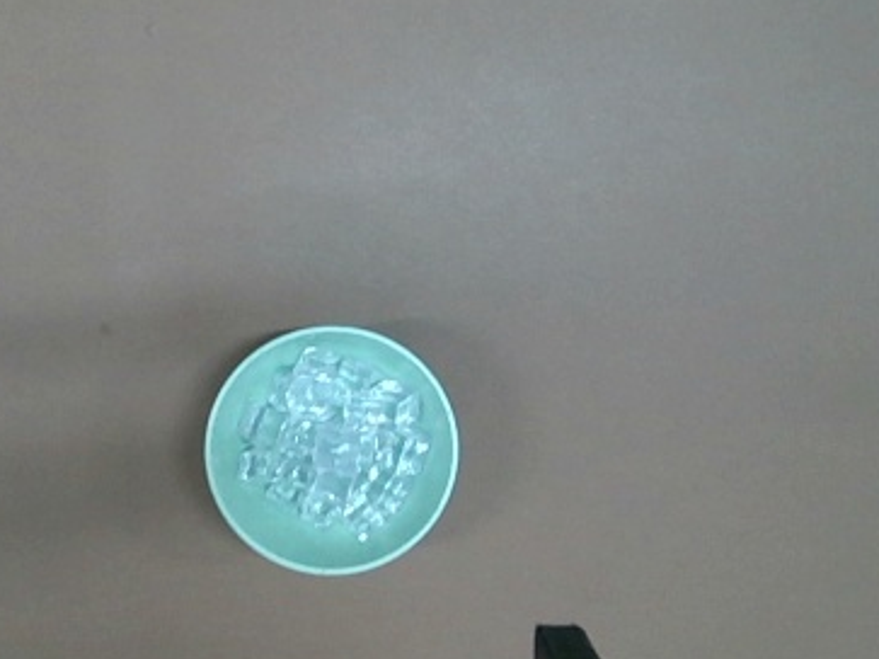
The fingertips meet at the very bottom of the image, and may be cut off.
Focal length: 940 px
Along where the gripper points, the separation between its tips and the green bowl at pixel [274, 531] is 13.4 inches.
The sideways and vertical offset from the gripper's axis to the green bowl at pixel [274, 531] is 0.4 inches to the left and 4.1 inches down.
